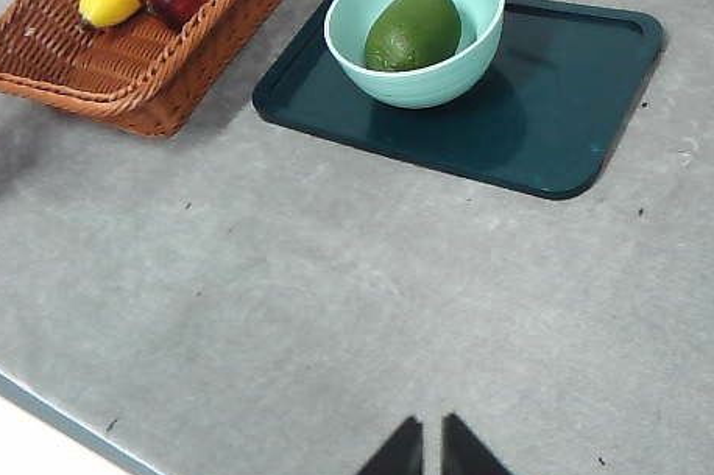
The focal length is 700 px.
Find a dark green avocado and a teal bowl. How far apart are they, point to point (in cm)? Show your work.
Dark green avocado: pixel (413, 30), depth: about 44.6 cm
Teal bowl: pixel (413, 80), depth: about 42.8 cm
Difference in the image plane: about 3.6 cm
Depth difference = 44.6 - 42.8 = 1.8 cm
Total distance = sqrt(difference in the image plane^2 + depth difference^2) = sqrt(3.6^2 + 1.8^2) = 4.0 cm
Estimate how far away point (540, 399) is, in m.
0.36
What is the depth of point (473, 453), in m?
0.10
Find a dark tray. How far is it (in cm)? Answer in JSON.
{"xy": [557, 103], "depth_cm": 46.4}
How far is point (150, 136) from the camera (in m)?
0.53
